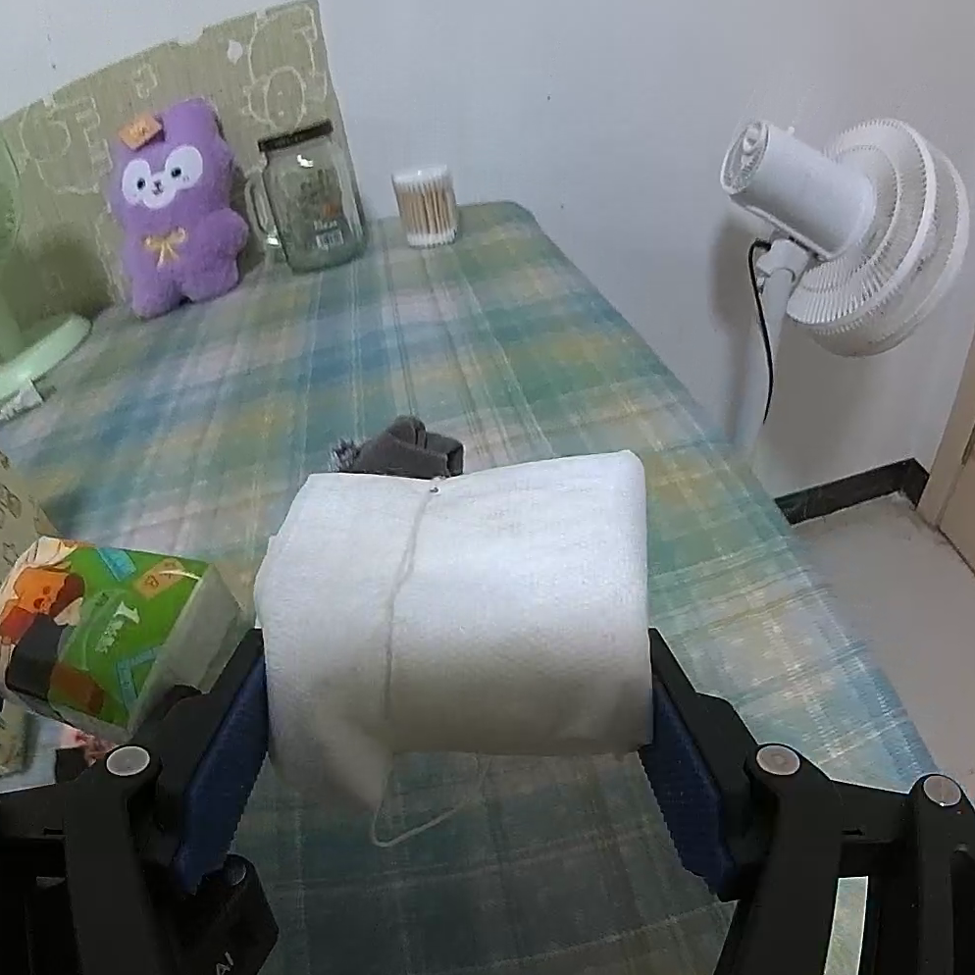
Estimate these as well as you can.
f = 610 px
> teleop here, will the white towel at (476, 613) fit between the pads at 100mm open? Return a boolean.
True
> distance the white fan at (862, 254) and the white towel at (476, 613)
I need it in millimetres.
Roughly 617mm.
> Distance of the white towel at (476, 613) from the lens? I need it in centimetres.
The camera is 10.2cm from the white towel at (476, 613).
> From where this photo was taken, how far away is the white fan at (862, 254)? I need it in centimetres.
The depth is 47.9cm.
